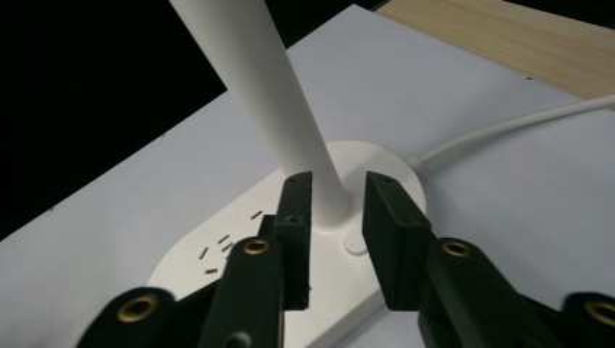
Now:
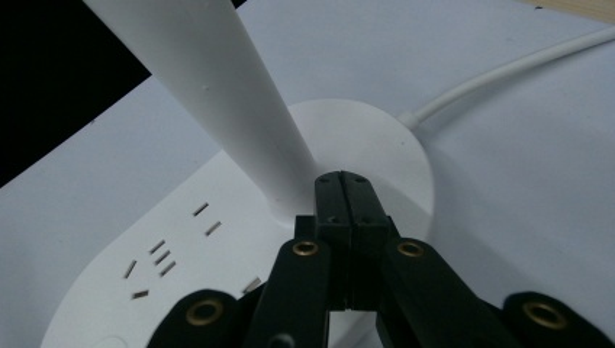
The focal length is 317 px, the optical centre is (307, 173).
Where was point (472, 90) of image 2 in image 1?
[467, 142]
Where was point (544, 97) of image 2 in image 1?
[523, 152]
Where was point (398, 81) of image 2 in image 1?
[412, 128]
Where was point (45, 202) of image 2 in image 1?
[126, 197]
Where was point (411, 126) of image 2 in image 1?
[415, 167]
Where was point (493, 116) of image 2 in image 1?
[482, 163]
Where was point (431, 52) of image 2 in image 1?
[441, 106]
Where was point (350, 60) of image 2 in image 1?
[375, 106]
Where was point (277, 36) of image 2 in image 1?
[318, 79]
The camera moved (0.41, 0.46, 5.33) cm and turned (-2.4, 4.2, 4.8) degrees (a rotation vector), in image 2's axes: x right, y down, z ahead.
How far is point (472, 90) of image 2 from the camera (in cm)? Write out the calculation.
Match in image 1: (467, 142)
Lens distortion: small
Corrected for the turn = (467, 142) rotated by (2.4, -4.2, -4.8) degrees = (436, 118)
Parallax in x = 436 - 472 = -36 px
Pixels from centre = 436 - 307 = 129 px
Depth = (focal length * move right - pixels from centre * move ahead) / parallax = (317 * 0.41 - 129 * 5.33) / (-36) = (129.97 - 687.57) / (-36) = -557.6 / (-36) = 15.5 cm
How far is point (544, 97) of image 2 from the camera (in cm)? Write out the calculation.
Match in image 1: (523, 152)
Lens distortion: small
Corrected for the turn = (523, 152) rotated by (2.4, -4.2, -4.8) degrees = (489, 124)
Parallax in x = 489 - 544 = -55 px
Pixels from centre = 489 - 307 = 182 px
Depth = (focal length * move right - pixels from centre * move ahead) / parallax = (317 * 0.41 - 182 * 5.33) / (-55) = (129.97 - 970.06) / (-55) = -840.09 / (-55) = 15.3 cm
